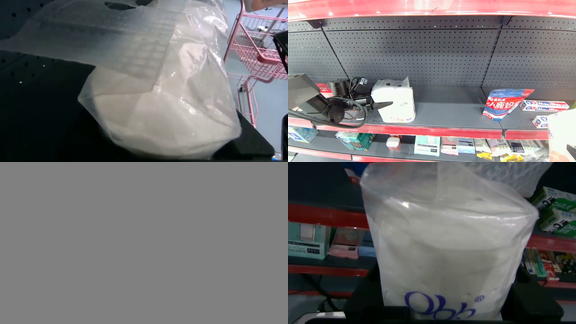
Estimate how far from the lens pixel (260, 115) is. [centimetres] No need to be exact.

137cm

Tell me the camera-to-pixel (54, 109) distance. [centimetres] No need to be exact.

26cm

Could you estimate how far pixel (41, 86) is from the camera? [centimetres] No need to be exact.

28cm

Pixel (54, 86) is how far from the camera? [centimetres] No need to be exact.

29cm

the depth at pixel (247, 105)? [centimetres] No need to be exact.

144cm

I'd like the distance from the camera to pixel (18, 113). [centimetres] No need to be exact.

24cm

